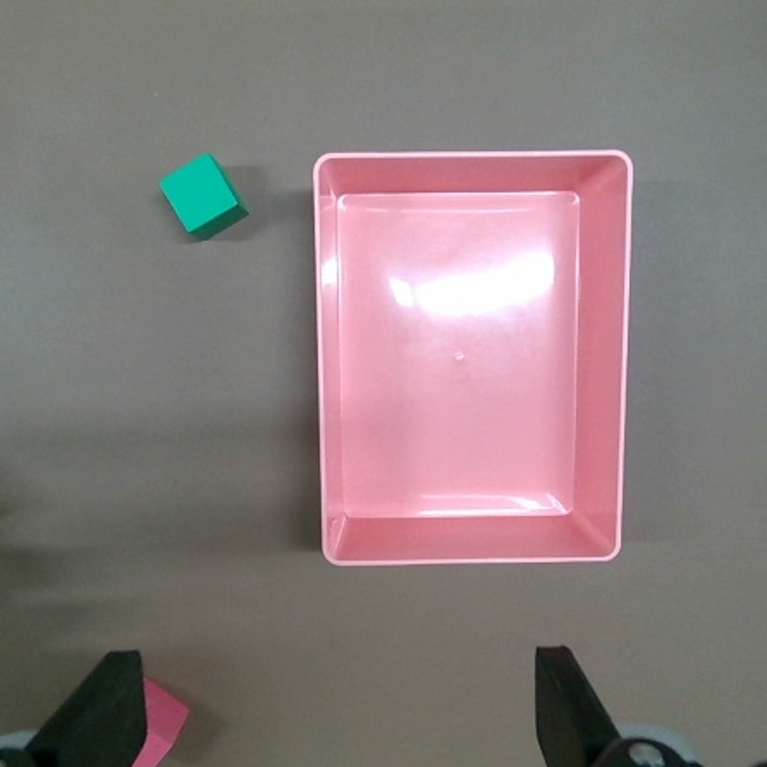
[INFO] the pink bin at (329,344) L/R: left
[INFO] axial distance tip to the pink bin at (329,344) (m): 0.40
